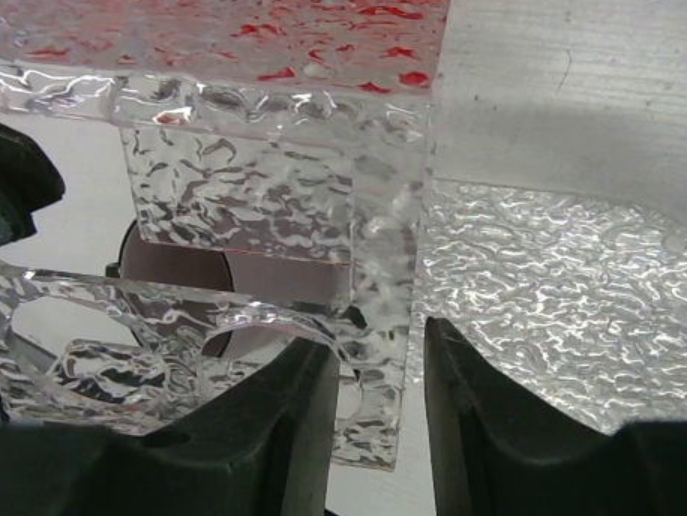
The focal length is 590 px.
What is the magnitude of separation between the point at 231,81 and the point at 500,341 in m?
0.24

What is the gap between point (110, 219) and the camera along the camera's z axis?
48.4cm

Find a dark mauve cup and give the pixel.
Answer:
(162, 257)

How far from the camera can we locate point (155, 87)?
0.10 meters

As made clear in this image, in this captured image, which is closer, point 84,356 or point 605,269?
point 84,356

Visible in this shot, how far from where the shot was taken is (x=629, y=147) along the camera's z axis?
0.26 m

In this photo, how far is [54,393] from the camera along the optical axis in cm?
15.3

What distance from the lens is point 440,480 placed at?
10.4cm

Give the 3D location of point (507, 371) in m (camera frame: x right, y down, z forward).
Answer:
(0.086, 0.059, 0.303)

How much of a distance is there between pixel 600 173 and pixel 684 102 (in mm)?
45

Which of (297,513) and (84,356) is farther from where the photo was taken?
(84,356)

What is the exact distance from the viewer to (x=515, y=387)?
0.09 metres

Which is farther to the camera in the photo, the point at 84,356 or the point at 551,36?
the point at 551,36

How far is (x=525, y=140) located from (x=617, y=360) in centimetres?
11.4

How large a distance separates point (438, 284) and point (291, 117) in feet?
0.77

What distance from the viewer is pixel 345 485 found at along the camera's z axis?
0.38 metres

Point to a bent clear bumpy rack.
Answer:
(245, 47)

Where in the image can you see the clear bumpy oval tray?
[590, 302]

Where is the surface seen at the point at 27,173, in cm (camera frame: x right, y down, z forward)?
(-5.8, -1.6, 11.3)

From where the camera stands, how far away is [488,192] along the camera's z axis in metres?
0.30
